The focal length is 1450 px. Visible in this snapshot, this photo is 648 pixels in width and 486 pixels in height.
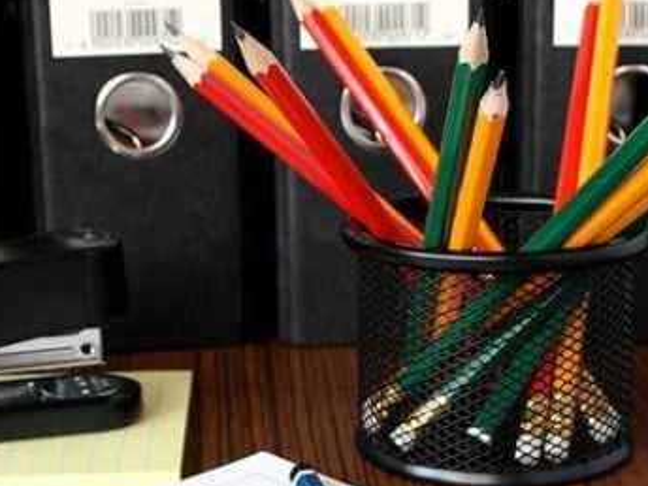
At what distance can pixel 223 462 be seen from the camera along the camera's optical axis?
22.4 inches

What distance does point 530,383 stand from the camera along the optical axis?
545mm

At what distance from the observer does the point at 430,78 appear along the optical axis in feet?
2.19

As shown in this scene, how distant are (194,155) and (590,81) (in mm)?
194

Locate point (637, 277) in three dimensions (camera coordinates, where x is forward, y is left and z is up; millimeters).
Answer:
(702, -150, -17)

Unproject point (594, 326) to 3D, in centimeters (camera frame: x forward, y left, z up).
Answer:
(56, -10, -3)

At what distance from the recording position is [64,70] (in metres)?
0.66

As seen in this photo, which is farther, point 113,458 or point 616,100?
point 616,100

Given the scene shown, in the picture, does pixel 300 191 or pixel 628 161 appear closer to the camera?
pixel 628 161

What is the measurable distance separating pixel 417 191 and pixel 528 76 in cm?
8

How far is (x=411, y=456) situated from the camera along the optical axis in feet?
1.82

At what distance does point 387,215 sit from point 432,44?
0.42 ft

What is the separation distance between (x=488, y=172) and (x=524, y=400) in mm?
87

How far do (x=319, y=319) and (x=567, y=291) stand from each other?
19 cm

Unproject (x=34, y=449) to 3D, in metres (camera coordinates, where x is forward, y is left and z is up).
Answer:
(0.57, 0.12, -0.08)

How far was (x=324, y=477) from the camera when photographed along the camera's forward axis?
1.78 ft

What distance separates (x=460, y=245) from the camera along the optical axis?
55cm

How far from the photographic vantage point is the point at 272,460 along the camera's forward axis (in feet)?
1.81

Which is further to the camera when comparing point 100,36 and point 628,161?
point 100,36

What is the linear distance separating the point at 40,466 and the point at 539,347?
0.64ft

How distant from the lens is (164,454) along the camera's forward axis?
1.85 ft
